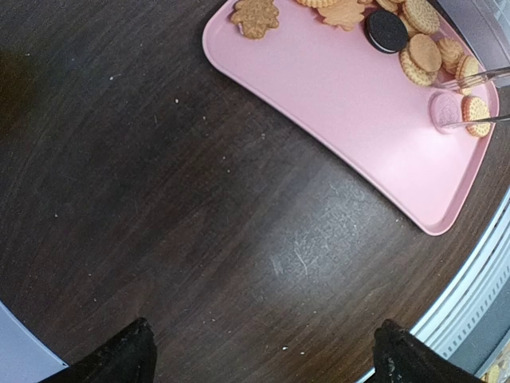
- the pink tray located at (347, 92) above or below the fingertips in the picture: Above
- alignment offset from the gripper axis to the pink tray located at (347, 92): Right 3in; up 3in
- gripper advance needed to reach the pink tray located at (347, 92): 7in
